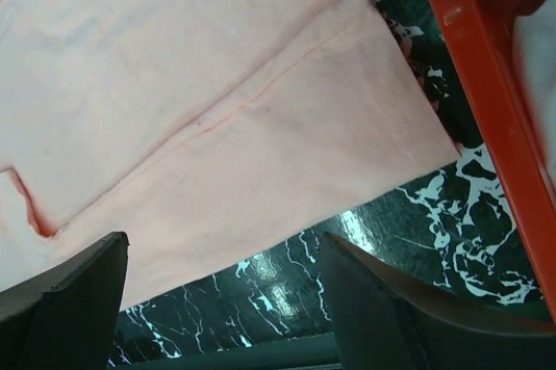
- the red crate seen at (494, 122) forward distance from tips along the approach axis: 44 mm.
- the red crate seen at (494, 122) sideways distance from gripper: Right 110 mm.
